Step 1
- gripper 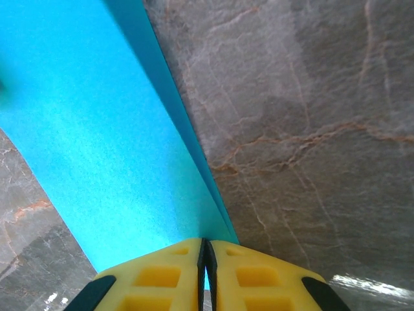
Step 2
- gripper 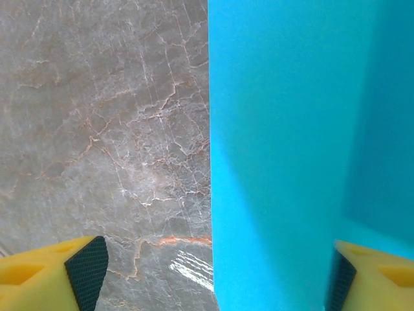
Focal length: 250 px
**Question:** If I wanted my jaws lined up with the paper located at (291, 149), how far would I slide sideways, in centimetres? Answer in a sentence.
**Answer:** That's 3.7 cm right.

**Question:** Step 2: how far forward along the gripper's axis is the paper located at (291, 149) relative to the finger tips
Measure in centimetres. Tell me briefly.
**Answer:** 3.5 cm.

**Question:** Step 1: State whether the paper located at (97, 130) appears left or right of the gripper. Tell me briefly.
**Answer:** From what I can see, left.

